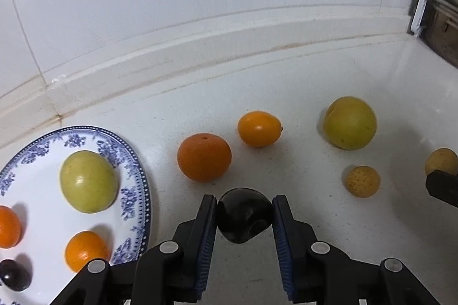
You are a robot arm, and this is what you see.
Look at the large orange at pixel (x=203, y=156): is the big yellow-green fruit at pixel (x=88, y=181) to its left or its right in the photo?
Answer:
left
Is the large orange at pixel (x=203, y=156) narrow enough to go between the gripper's fingers at their full opening of 7cm?
Answer:
yes
Find the large orange at pixel (x=203, y=156) in the image. Is the blue-patterned plate at pixel (x=47, y=240) to the right or left of it?
Answer:
left
Which way in the image, up or down, should the robot move the big yellow-green fruit at pixel (x=88, y=181) to put it at the blue-patterned plate at pixel (x=47, y=240)?
Answer:
down
Down or up in the picture: which way must the large orange at pixel (x=203, y=156) go to end up at the blue-patterned plate at pixel (x=47, y=240)?
Answer:
down
